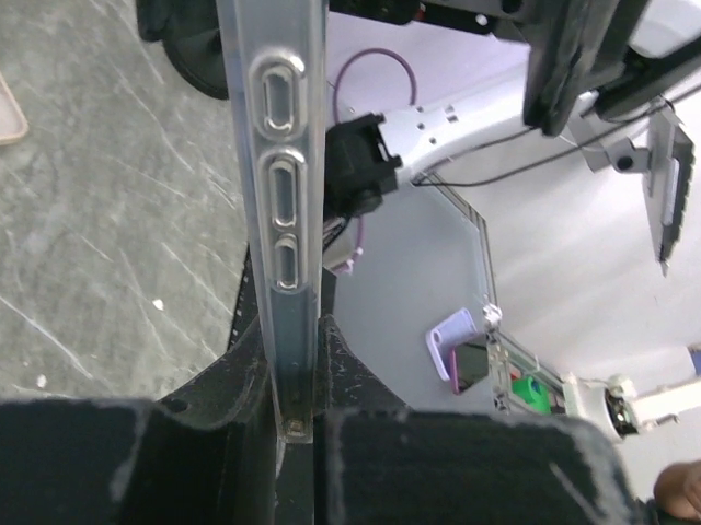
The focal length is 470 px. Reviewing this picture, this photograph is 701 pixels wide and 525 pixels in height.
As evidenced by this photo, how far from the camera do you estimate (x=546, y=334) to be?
1901mm

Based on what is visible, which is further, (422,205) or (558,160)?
(558,160)

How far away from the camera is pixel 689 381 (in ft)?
3.340

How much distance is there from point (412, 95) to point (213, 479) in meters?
0.757

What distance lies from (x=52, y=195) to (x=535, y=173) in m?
1.030

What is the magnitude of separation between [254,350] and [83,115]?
388mm

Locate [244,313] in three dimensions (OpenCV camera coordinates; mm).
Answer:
(-103, 49, 452)

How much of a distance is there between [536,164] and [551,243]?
0.373 m

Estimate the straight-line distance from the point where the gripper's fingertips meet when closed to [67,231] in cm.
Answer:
28.6

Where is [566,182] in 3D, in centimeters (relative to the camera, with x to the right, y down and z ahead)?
(51.1, -19.0, 115.0)

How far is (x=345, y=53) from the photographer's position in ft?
2.268

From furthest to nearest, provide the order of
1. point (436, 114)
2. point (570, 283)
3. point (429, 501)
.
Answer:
point (570, 283)
point (436, 114)
point (429, 501)

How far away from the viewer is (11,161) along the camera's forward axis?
13.14 inches

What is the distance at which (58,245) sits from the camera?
1.110 ft

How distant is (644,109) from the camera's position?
0.733 meters

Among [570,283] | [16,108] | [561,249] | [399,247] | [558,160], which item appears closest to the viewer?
[16,108]

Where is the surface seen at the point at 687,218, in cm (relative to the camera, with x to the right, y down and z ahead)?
(87.7, -11.5, 127.8)

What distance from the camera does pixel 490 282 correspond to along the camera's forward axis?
956 millimetres

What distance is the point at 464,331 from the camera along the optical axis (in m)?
0.765

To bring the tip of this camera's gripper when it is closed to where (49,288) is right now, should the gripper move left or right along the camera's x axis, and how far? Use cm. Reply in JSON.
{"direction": "left", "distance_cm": 19.9}

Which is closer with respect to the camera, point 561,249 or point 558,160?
point 558,160

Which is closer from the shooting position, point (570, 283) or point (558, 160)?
point (558, 160)

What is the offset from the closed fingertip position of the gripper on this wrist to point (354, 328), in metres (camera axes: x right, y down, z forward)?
(0.019, 0.061, 0.422)

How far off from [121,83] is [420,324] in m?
0.485

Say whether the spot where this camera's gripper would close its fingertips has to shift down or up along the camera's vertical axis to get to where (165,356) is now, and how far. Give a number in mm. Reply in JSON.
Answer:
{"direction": "down", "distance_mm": 57}

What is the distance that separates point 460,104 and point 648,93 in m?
0.160

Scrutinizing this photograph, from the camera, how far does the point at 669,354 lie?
2.045 m
